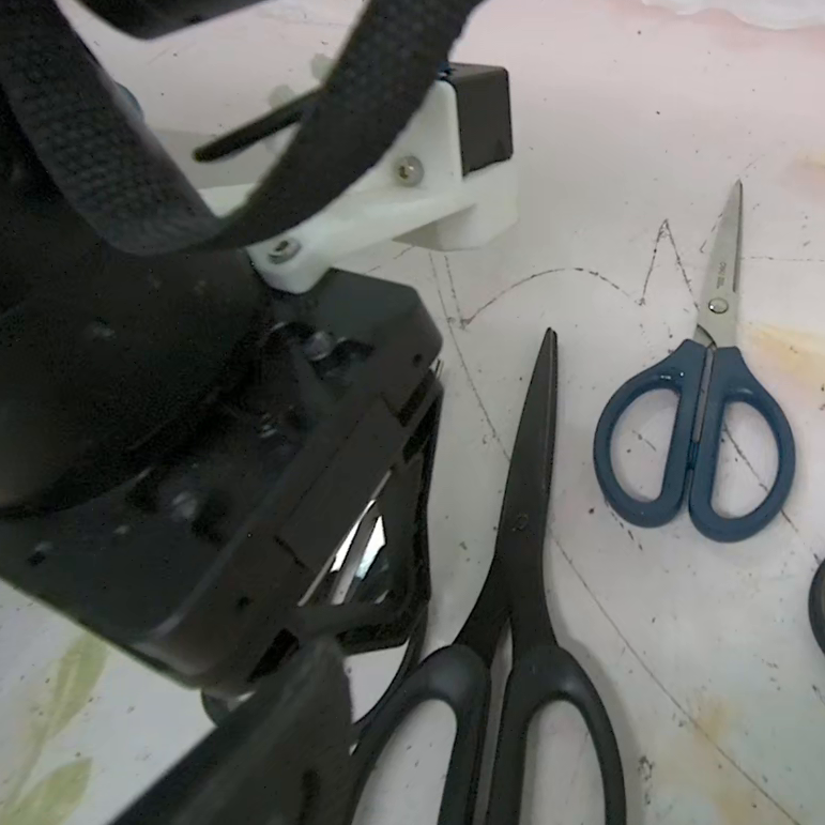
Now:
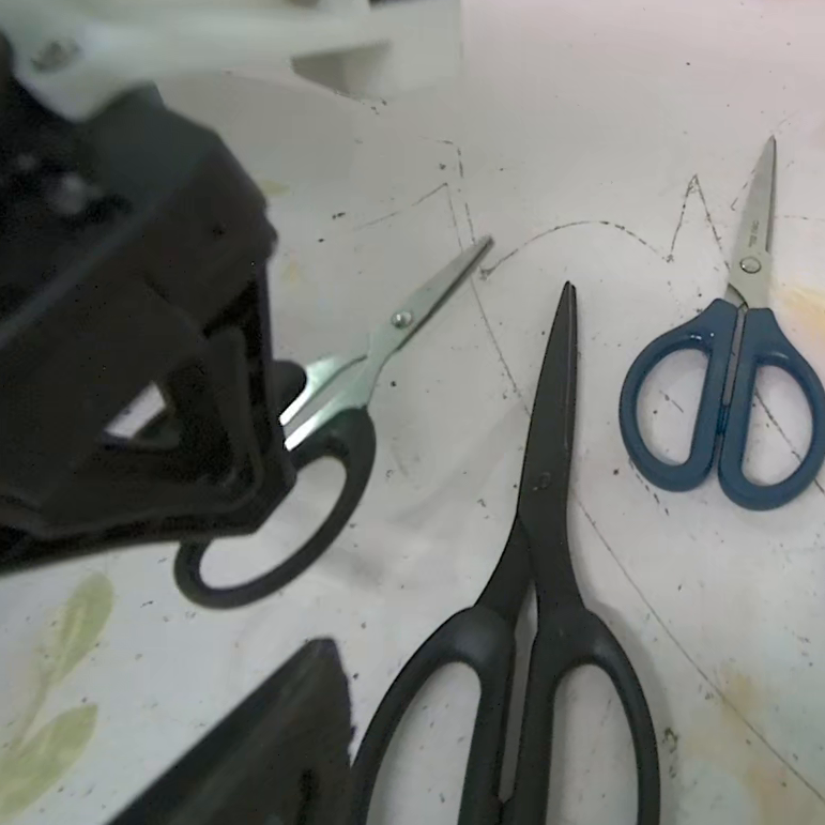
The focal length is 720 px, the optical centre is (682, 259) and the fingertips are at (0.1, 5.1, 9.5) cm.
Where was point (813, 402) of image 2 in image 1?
[779, 436]
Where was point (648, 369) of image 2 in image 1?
[622, 410]
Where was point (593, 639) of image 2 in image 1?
[564, 675]
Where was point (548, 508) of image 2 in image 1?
[526, 549]
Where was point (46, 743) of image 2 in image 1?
[41, 798]
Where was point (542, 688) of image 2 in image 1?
[515, 724]
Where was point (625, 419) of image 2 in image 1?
[599, 459]
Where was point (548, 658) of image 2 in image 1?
[521, 695]
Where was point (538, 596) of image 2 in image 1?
[513, 634]
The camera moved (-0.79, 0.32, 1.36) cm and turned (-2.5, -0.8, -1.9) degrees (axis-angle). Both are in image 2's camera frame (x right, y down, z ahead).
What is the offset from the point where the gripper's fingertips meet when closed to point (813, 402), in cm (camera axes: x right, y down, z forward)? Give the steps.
Match in image 1: (779, 436)
Lens distortion: small
Corrected for the turn = (779, 436) rotated by (2.5, 0.8, 1.9) degrees = (783, 407)
Parallax in x = 783 - 813 = -30 px
Pixels from centre = 783 - 682 = 101 px
Depth = (focal length · move right - pixels from centre · move ahead) / parallax = (720 · (-0.79) - 101 · 1.36) / (-30) = (-568.8 - 137.36) / (-30) = -706.16 / (-30) = 23.5 cm
Right of the camera ≈ 4.3 cm
Down from the camera ≈ 4.4 cm
Offset = (right, down, depth) - fingertips = (4.3, 4.4, 23.5) - (0.1, 5.1, 9.5) = (4.2, -0.7, 14.0) cm
Would closing now pinch that exact spot? no
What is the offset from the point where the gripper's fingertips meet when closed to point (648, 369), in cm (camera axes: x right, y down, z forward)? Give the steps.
Match in image 1: (622, 410)
Lens distortion: small
Corrected for the turn = (622, 410) rotated by (2.5, 0.8, 1.9) degrees = (628, 375)
Parallax in x = 628 - 648 = -20 px
Pixels from centre = 628 - 682 = -54 px
Depth = (focal length · move right - pixels from centre · move ahead) / parallax = (720 · (-0.79) - (-54) · 1.36) / (-20) = (-568.8 - (-73.44)) / (-20) = -495.36 / (-20) = 24.8 cm
Right of the camera ≈ -1.1 cm
Down from the camera ≈ 3.5 cm
Offset = (right, down, depth) - fingertips = (-1.1, 3.5, 24.8) - (0.1, 5.1, 9.5) = (-1.2, -1.6, 15.3) cm
Would closing now pinch that exact spot? no
